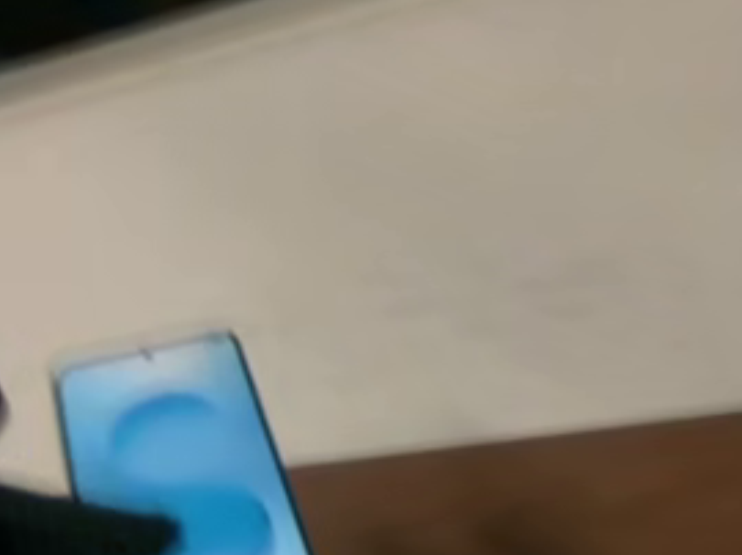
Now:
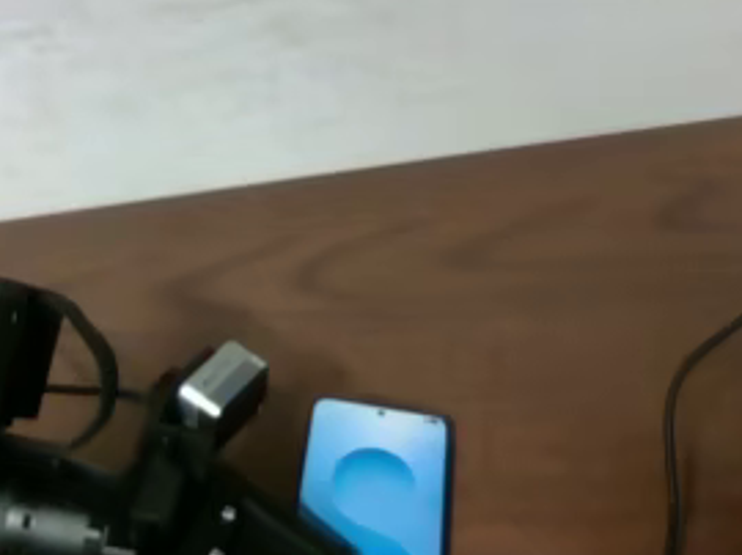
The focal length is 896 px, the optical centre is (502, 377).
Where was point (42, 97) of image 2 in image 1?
[289, 377]
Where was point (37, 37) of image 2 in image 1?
[292, 332]
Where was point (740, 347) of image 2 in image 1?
out of view
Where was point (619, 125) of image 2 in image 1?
out of view
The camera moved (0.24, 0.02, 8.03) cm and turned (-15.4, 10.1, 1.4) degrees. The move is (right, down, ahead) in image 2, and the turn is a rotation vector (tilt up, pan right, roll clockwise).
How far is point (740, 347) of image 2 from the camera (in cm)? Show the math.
Match in image 1: out of view, so can't triangulate
Depth by eye ≈ 49.3 cm
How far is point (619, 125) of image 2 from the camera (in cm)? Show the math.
Match in image 1: out of view, so can't triangulate
Depth by eye ≈ 62.0 cm
